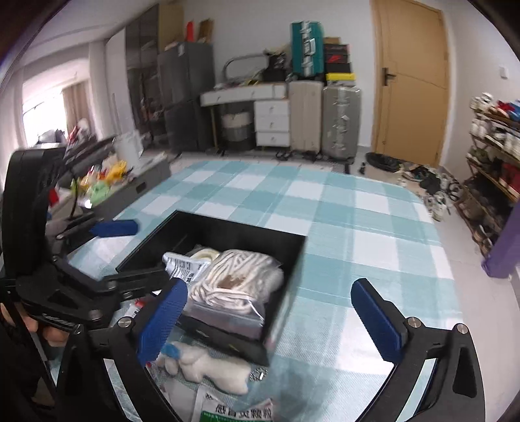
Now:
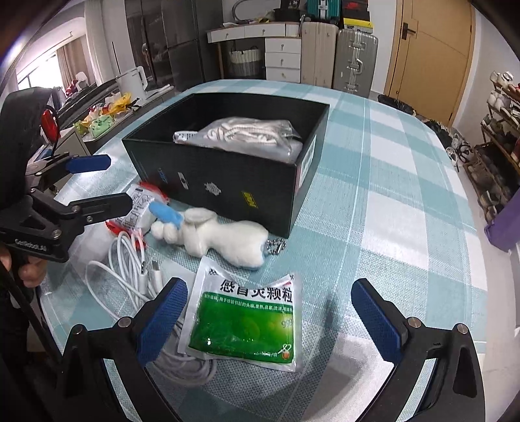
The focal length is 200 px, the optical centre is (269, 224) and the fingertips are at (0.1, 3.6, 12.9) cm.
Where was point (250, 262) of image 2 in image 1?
[237, 392]
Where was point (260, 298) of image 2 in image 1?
[245, 418]
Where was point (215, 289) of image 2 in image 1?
[211, 410]
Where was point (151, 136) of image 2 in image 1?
[142, 264]
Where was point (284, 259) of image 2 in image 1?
[265, 383]
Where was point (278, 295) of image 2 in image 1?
[260, 415]
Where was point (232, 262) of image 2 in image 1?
[223, 389]
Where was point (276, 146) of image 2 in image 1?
[250, 313]
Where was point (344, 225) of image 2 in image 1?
[319, 350]
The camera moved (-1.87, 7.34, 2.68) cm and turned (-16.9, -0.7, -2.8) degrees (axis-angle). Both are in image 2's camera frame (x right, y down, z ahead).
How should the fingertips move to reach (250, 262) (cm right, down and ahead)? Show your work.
Match in image 1: (237, 392)
Lens distortion: too large to triangulate
Depth by eye ≈ 13.4 cm
Right of the camera = (x − centre x) × depth ÷ focal length = (250 − 269) × 13.4 ÷ 200 = -1.3 cm
Down from the camera = (y − centre y) × depth ÷ focal length = (262 − 224) × 13.4 ÷ 200 = 2.5 cm
From the fingertips = (right, down, depth) − fingertips = (-1.3, 2.5, 13.4) − (0.1, 3.6, 12.9) = (-1.4, -1.1, 0.5) cm
Between the fingers? maybe
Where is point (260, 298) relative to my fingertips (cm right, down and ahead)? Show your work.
Match in image 1: (245, 418)
Lens distortion: too large to triangulate
Depth by eye ≈ 11.7 cm
Right of the camera ≈ -0.6 cm
Down from the camera ≈ 4.5 cm
From the fingertips = (right, down, depth) − fingertips = (-0.6, 4.5, 11.7) − (0.1, 3.6, 12.9) = (-0.7, 0.9, -1.2) cm
Between the fingers? yes
